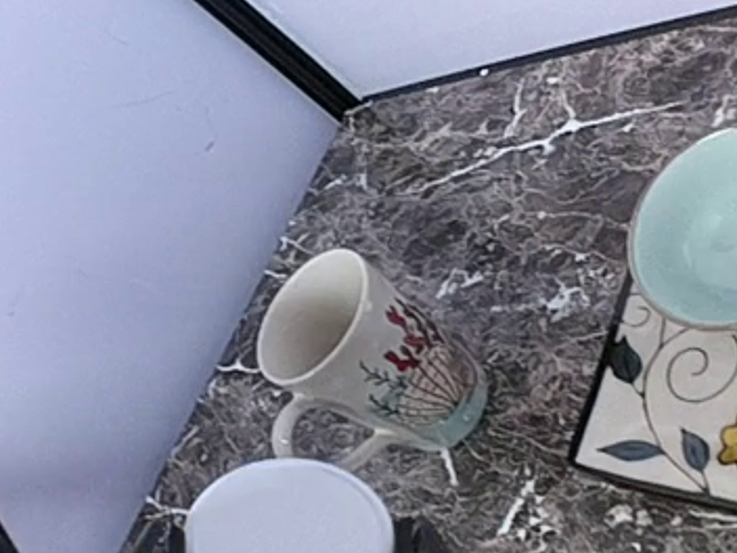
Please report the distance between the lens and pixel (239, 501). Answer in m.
0.088 meters
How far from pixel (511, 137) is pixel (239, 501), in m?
0.561 meters
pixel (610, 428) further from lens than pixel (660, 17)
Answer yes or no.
No
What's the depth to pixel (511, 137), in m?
0.611 meters
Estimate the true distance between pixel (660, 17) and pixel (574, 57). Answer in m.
0.086 meters
